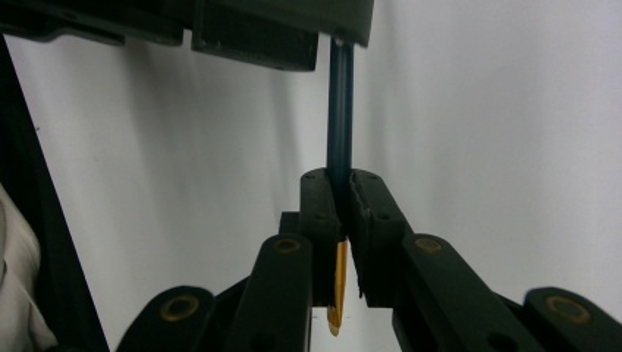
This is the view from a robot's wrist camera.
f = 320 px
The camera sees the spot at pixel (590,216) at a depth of 149 millimeters.
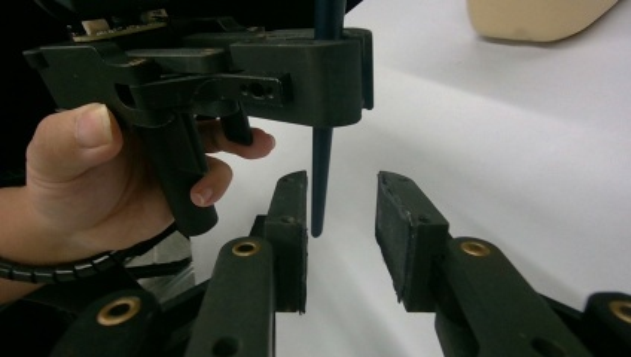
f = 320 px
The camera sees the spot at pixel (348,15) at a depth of 458 millimeters.
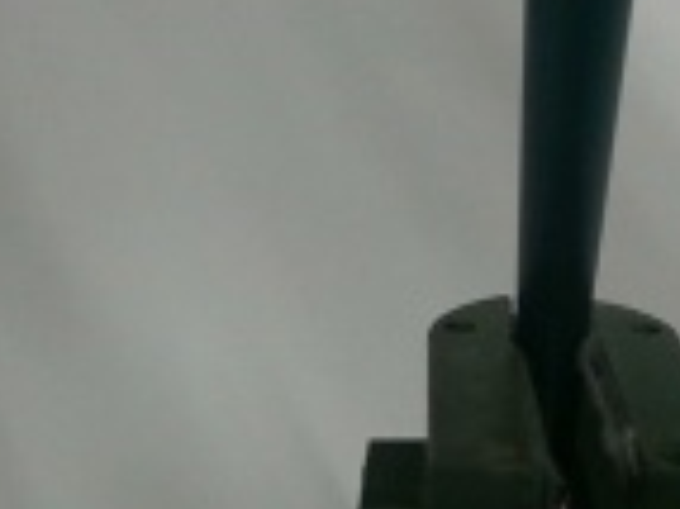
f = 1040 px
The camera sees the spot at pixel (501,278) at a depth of 165 millimeters.
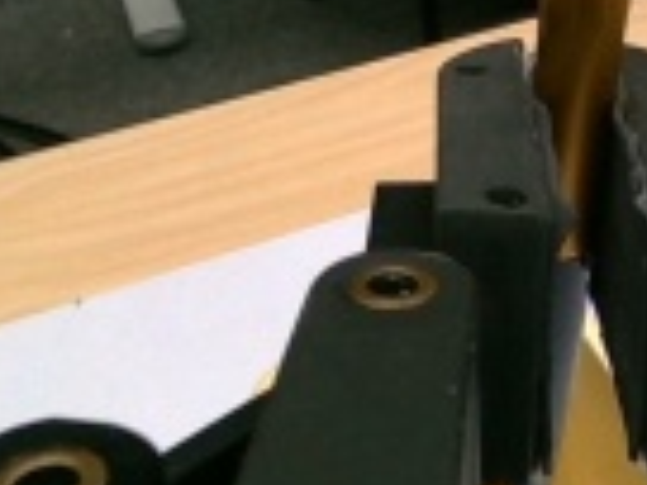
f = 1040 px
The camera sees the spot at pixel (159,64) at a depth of 1463 millimeters.
